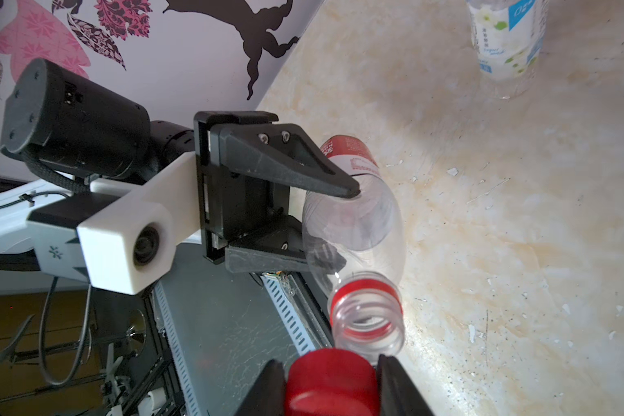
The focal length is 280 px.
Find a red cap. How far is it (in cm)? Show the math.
Position in the image: (333, 403)
Edge pixels: (285, 396), (378, 396)
Span in pixels = 378 - 285 = 93 px
Actual span ≈ 2.8 cm
Distance = focal length · actual span / span in pixels = 280 · 2.8 / 93 = 8.4 cm
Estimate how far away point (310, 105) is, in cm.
56.2
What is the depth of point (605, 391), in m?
0.286
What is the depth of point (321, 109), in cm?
54.5
